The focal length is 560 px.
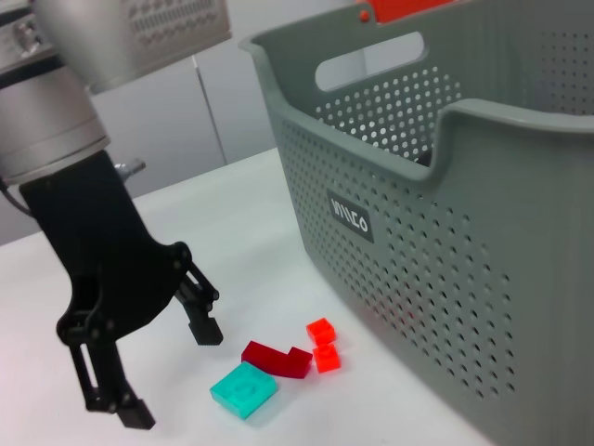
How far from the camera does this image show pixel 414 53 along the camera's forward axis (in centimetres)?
71.0

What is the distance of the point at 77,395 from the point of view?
41.1 centimetres

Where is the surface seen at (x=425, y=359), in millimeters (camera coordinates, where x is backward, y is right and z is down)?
(-326, 71, 77)

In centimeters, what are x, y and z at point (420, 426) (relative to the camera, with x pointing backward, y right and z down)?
(-32.9, 6.9, 11.7)

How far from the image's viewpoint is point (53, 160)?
0.267 m

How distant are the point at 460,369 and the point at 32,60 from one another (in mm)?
254

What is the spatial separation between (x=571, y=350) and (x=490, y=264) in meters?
0.044

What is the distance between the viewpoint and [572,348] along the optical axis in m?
0.220

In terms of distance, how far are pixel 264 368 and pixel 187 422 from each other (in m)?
0.060

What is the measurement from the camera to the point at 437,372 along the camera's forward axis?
320 mm

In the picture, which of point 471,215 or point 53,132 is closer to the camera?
point 471,215

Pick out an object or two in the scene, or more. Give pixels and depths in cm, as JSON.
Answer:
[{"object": "teal block", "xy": [244, 390], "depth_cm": 36.6}, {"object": "dark red block", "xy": [276, 359], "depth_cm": 38.7}, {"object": "grey-green storage bin", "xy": [445, 242], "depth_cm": 25.8}]

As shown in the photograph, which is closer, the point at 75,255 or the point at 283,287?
the point at 75,255

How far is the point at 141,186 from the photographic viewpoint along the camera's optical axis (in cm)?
82.2

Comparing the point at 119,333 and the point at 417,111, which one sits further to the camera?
the point at 417,111

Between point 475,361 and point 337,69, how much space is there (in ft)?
2.015

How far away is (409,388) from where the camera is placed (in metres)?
0.355

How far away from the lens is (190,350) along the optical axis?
16.94 inches
